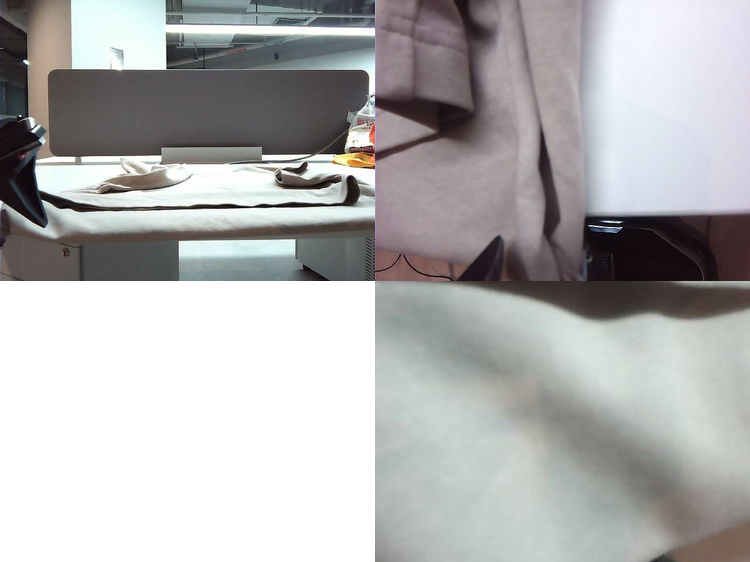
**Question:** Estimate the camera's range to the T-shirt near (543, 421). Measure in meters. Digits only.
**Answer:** 0.091

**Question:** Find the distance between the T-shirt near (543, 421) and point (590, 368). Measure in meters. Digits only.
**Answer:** 0.013

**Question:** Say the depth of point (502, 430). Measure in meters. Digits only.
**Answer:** 0.087

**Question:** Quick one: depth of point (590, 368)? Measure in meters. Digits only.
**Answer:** 0.091

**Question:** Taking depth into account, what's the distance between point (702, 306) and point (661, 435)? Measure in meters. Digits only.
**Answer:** 0.032

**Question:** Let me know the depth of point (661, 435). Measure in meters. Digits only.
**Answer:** 0.100

